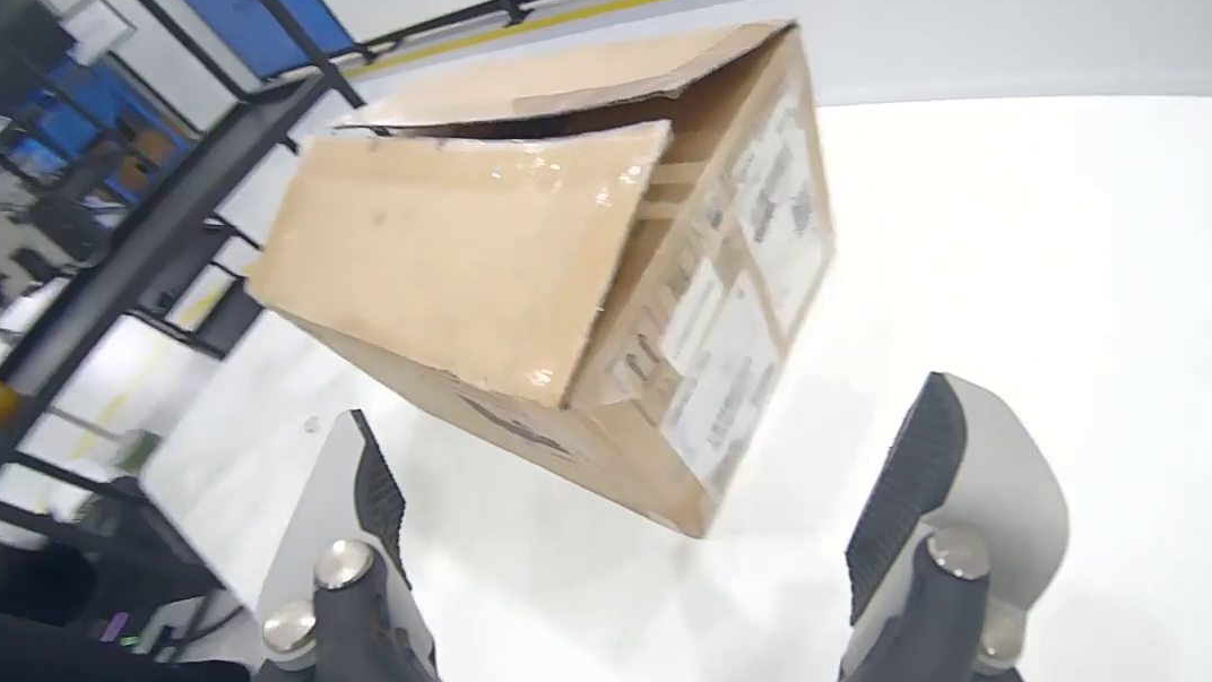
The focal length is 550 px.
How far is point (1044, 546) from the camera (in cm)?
7.6
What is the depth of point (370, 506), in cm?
9.3
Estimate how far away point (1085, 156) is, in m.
0.353
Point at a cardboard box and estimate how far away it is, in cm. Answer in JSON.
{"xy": [579, 255], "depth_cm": 22.6}
